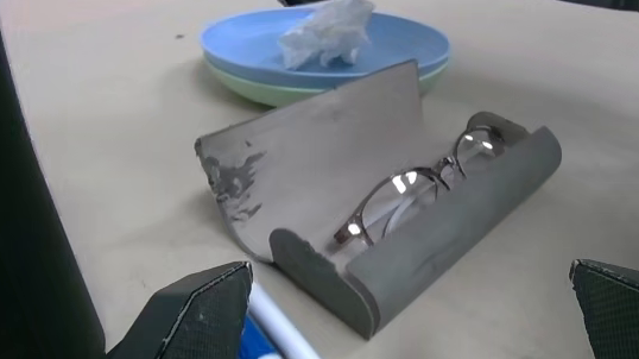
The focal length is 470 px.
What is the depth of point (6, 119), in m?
0.10
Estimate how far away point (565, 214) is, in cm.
22.7
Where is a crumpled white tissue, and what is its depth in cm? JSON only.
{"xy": [326, 33], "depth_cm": 31.9}
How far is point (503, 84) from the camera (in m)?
0.35
